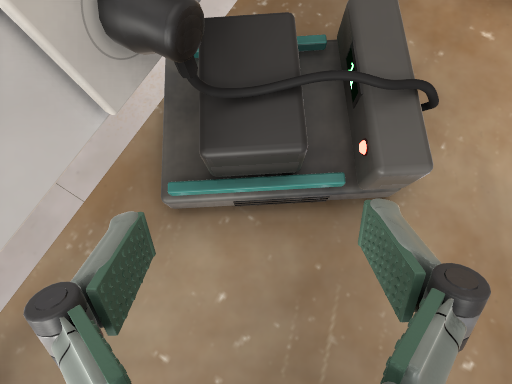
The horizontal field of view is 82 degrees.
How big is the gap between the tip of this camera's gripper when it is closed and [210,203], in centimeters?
11.9

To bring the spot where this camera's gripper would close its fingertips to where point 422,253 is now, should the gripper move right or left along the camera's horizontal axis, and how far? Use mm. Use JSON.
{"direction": "right", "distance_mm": 55}

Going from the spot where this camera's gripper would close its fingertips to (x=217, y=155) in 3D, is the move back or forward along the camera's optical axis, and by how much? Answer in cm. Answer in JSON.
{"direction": "forward", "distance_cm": 6.0}

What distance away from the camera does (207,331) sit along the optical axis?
241mm

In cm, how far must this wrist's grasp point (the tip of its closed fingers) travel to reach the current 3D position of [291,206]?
13.3

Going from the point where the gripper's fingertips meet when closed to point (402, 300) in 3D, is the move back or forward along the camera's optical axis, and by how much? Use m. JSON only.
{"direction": "back", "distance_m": 0.036}

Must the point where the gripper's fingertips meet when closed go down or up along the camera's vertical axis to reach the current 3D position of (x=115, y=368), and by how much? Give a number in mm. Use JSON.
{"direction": "down", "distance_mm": 26}

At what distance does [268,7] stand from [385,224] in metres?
0.301

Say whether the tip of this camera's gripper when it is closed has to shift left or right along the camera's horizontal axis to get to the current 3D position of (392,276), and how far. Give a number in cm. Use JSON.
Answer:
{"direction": "right", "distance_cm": 4.9}

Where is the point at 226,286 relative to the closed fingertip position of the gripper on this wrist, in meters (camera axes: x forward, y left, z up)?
(0.114, 0.024, -0.064)

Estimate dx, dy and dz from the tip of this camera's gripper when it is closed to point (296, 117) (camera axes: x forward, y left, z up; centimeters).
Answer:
(6.2, -2.8, 6.6)

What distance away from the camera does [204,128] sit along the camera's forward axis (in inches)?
7.79

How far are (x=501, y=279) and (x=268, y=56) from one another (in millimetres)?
260

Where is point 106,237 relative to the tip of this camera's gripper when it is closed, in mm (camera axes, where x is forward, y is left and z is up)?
(-21, 58, -2)

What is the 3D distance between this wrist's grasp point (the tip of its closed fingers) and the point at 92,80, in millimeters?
106

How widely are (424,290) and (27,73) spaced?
0.577ft

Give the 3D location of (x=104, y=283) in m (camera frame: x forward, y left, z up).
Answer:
(0.096, 0.050, -0.030)

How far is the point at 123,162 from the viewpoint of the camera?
0.280m

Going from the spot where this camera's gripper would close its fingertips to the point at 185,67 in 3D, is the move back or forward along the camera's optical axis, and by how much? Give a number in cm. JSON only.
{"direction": "forward", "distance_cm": 2.0}

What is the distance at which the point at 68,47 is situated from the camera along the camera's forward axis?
12.4 centimetres
